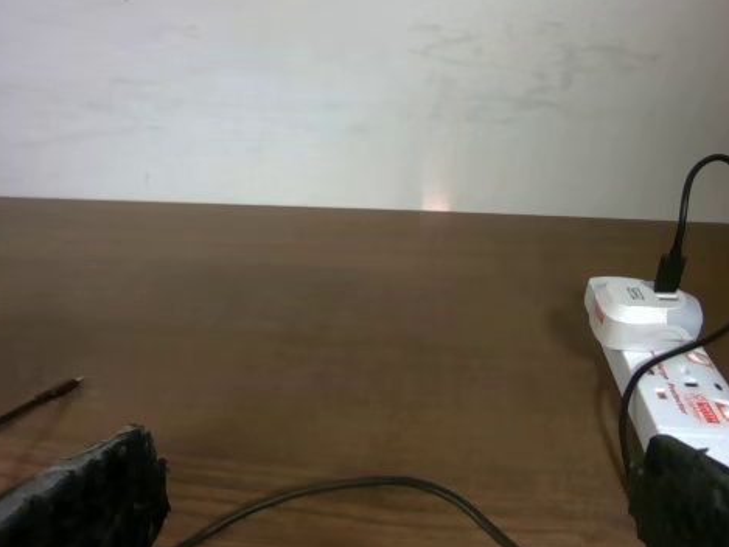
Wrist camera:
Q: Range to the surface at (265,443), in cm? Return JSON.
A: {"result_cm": 31.6}
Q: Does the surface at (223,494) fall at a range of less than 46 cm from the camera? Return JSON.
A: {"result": true}
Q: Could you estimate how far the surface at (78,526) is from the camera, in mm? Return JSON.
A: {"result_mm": 76}
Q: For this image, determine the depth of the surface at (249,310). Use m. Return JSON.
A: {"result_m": 0.444}
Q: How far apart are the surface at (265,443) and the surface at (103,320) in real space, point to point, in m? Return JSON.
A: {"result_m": 0.208}
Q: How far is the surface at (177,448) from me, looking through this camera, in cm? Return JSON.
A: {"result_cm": 31.5}
